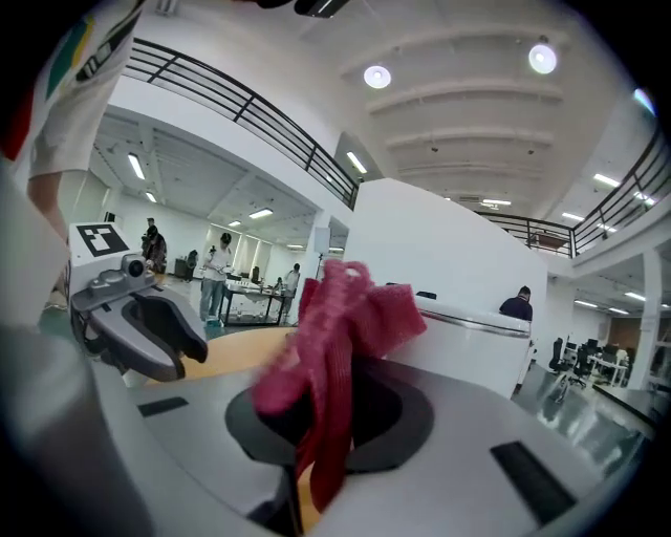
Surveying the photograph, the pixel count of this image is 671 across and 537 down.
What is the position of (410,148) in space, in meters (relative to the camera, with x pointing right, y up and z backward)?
(2.912, 4.672, -4.717)

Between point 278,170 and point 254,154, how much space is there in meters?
0.47

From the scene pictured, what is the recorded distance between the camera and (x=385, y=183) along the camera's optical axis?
3.49 m

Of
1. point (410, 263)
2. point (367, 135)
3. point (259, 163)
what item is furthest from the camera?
point (367, 135)

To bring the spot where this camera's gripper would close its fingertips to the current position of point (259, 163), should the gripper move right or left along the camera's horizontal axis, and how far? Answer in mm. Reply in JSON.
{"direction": "left", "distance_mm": 1131}

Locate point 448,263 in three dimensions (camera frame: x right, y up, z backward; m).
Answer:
(2.077, 0.167, -2.498)

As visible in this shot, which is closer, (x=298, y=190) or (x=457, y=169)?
(x=298, y=190)

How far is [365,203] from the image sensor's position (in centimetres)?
371.8

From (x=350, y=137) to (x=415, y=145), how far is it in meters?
2.62

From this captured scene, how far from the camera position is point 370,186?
3.71 m

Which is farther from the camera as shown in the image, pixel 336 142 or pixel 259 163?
pixel 336 142

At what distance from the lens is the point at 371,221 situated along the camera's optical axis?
3.54 m

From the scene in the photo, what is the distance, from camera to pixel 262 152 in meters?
2.04

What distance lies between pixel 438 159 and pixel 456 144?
97.7 cm

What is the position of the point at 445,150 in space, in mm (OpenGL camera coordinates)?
(4054, 4426, -4186)

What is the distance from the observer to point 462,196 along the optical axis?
581.0cm

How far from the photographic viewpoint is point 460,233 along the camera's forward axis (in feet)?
7.94

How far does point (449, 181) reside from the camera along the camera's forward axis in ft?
17.99

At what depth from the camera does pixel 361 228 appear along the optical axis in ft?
12.06

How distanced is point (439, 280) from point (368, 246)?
5.338 ft

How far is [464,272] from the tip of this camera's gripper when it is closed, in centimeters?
319.2

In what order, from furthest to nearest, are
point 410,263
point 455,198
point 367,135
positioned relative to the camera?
point 455,198
point 367,135
point 410,263

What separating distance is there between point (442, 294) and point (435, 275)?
0.36 m

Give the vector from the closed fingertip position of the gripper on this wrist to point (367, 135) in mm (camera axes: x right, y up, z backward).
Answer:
(1121, 4448, -4003)

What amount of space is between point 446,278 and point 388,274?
109.6 centimetres

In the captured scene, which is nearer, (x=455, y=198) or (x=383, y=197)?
(x=383, y=197)
